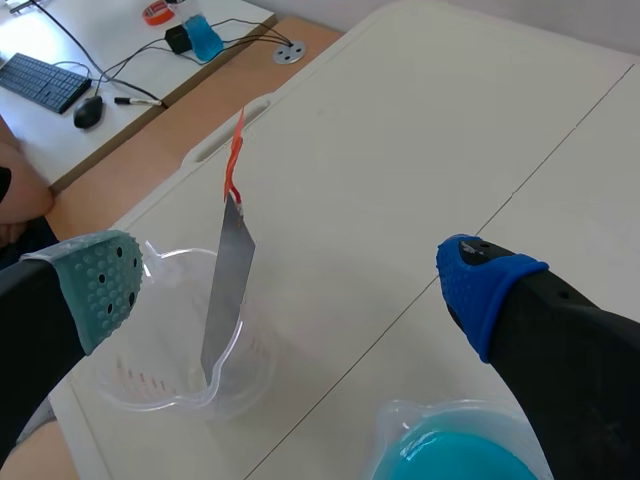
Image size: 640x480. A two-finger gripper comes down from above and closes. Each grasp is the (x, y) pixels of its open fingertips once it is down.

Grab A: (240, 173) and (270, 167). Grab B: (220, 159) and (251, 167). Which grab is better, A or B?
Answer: B

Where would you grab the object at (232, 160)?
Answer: [[225, 154], [252, 149]]

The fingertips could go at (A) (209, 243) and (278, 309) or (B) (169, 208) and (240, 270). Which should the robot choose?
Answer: A

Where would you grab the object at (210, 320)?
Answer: [[192, 294], [263, 396]]

